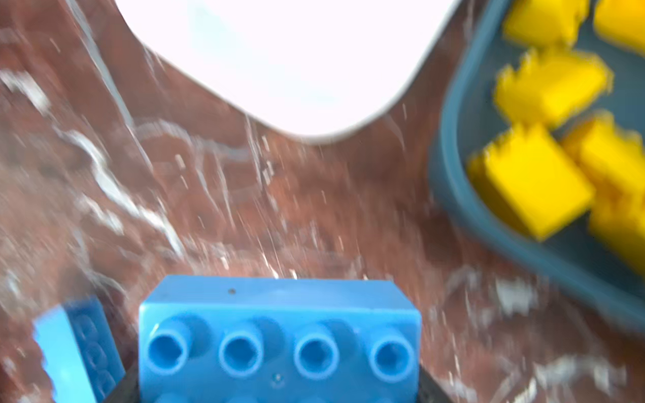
Prompt: Which has the larger depth value, point [351, 56] or point [380, 84]?
A) point [380, 84]
B) point [351, 56]
Response: B

Prompt: Find the distance between point [292, 70] and the camera.
A) 9.8 cm
B) 14.5 cm
C) 21.5 cm
Response: C

Prompt: Of point [585, 365] and point [312, 358], which lies nearer to the camera?
A) point [312, 358]
B) point [585, 365]
Response: A

Prompt: how far point [73, 167] from point [312, 358]
A) 10.5 cm
B) 22.3 cm
C) 7.2 cm
D) 15.3 cm
Response: B

Prompt: What is the distance between point [292, 70] and point [351, 56], measured point to point?
A) 1.8 cm
B) 3.8 cm
C) 0.8 cm
D) 0.4 cm
Response: B

Prompt: What's the depth to point [73, 167]?
A) 80.3 cm
B) 41.3 cm
C) 21.2 cm
D) 156.1 cm
Response: C

